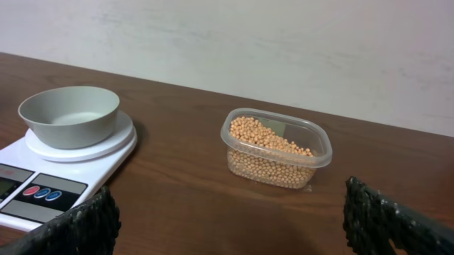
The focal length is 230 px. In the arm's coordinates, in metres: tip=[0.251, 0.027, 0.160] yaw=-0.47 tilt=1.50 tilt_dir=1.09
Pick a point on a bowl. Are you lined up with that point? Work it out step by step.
Bowl: pixel (68, 113)
Spot straight below the gripper: below the picture
Gap right in the picture ≈ -0.236 m
Gap up in the picture ≈ 0.260 m
Picture right, in the arm's axes = (cos(yaw), sin(yaw)) = (cos(-0.47), sin(-0.47)) = (0.892, -0.453)
Picture up, in the arm's axes = (-sin(yaw), cos(yaw)) = (0.453, 0.892)
Move = gap right × picture right + gap up × picture up = -0.236 × (0.892, -0.453) + 0.260 × (0.453, 0.892) = (-0.093, 0.339) m
Goal = tip + move = (0.251, 0.027) + (-0.093, 0.339) = (0.158, 0.366) m
Length of the move = √((-0.093)² + 0.339²) = 0.352 m
Lined up (within 0.02 m)? 0.352 ≥ 0.02, so no
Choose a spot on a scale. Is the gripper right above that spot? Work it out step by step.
Scale: pixel (52, 177)
Spot straight below the gripper: below the picture
Gap right in the picture ≈ -0.196 m
Gap up in the picture ≈ 0.150 m
Picture right, in the arm's axes = (cos(yaw), sin(yaw)) = (cos(-0.47), sin(-0.47)) = (0.892, -0.453)
Picture up, in the arm's axes = (-sin(yaw), cos(yaw)) = (0.453, 0.892)
Move = gap right × picture right + gap up × picture up = -0.196 × (0.892, -0.453) + 0.150 × (0.453, 0.892) = (-0.107, 0.223) m
Goal = tip + move = (0.251, 0.027) + (-0.107, 0.223) = (0.144, 0.250) m
Length of the move = √((-0.107)² + 0.223²) = 0.247 m
Lined up (within 0.02 m)? 0.247 ≥ 0.02, so no
